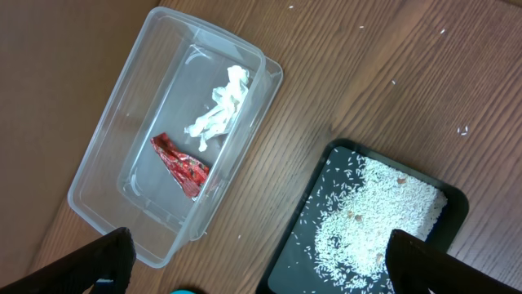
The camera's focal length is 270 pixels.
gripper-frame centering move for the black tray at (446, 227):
24.8 centimeters right, then 17.1 centimeters down
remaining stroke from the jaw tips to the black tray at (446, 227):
20.1 centimeters
